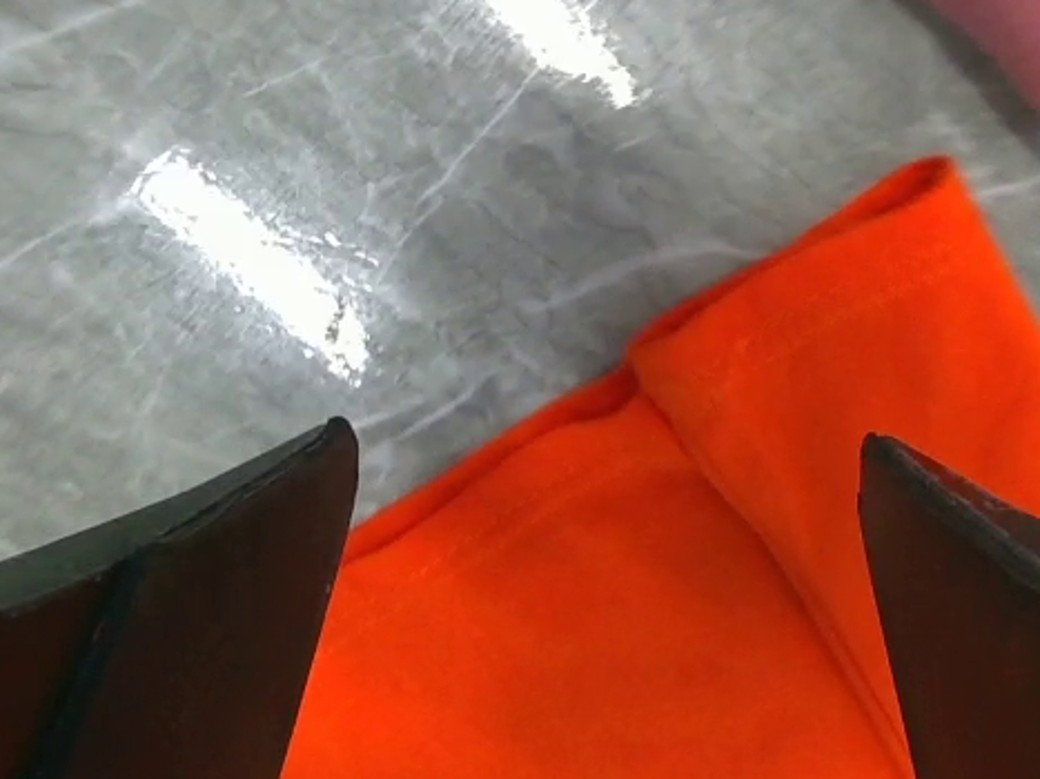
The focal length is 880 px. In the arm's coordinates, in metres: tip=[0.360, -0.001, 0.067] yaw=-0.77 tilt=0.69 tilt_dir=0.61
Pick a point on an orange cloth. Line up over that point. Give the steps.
Orange cloth: at (602, 657)
Spot straight below the gripper: (579, 374)
Error right in the image ≈ 0.005 m
Error up in the image ≈ -0.073 m
Image right, in the arm's axes = (cos(yaw), sin(yaw)) = (cos(-0.77), sin(-0.77)) = (0.718, -0.696)
Image up, in the arm's axes = (-sin(yaw), cos(yaw)) = (0.696, 0.718)
Move = error right * image right + error up * image up = 0.005 * (0.718, -0.696) + (-0.073) * (0.696, 0.718) = (-0.047, -0.056) m
New position = tip + move = (0.360, -0.001) + (-0.047, -0.056) = (0.313, -0.057) m
Length of the move = sqrt((-0.047)^2 + (-0.056)^2) = 0.073 m
Lined up before moving (within 0.02 m)? 0.073 >= 0.02, so no
